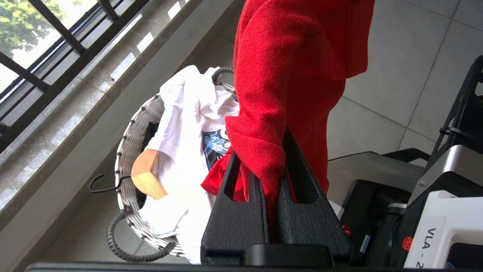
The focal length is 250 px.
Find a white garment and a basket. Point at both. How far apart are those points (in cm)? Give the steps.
White garment: at (189, 113), depth ≈ 55.9 cm
Basket: at (128, 151), depth ≈ 57.0 cm
Gap across the image ≈ 16.9 cm
Depth gap = 57.0 − 55.9 = 1.1 cm
Total distance = √(gap across the image² + depth gap²) = √(16.9² + 1.1²) = 16.9 cm
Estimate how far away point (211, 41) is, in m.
1.030
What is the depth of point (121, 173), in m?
0.537
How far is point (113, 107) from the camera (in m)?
0.711
